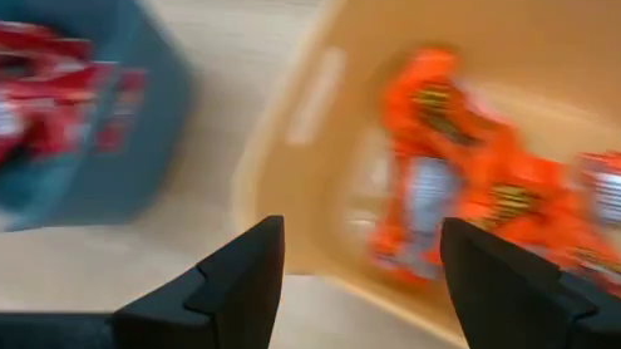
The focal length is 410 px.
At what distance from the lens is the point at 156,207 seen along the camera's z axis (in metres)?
0.26

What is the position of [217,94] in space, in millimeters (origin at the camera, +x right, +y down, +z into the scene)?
(-61, -52, 267)

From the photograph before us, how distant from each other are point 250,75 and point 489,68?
0.14 m

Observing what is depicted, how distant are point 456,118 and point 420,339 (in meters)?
0.11

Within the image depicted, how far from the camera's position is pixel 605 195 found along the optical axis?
0.17 meters

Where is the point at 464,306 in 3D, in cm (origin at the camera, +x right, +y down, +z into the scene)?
(3.5, 3.0, 9.1)

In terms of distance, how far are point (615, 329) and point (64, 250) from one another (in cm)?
30.0

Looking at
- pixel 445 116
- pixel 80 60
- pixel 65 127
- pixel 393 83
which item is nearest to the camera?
pixel 445 116

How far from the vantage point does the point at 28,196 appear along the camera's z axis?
0.28 meters

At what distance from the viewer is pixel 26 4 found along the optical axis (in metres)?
0.28

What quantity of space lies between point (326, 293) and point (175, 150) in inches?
5.11

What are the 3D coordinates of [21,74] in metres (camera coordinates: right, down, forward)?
(-0.208, -0.072, 0.296)

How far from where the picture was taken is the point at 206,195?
0.25m

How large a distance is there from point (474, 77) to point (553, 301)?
0.17 m

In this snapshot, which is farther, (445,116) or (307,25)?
(307,25)

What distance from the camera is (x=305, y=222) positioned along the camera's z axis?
0.626 feet

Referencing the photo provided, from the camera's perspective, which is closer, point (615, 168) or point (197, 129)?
point (615, 168)

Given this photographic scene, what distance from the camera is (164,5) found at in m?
0.30

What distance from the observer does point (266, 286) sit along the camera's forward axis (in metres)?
0.09

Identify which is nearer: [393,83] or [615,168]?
[615,168]

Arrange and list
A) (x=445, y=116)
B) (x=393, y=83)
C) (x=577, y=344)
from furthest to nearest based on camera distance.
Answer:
(x=393, y=83), (x=445, y=116), (x=577, y=344)

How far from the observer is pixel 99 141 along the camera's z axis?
0.641 ft

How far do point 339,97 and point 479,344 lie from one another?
129mm
